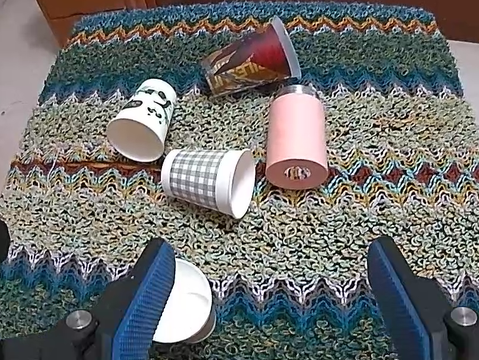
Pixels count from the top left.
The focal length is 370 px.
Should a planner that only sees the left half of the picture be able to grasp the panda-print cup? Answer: yes
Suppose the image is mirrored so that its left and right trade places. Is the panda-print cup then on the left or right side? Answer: right
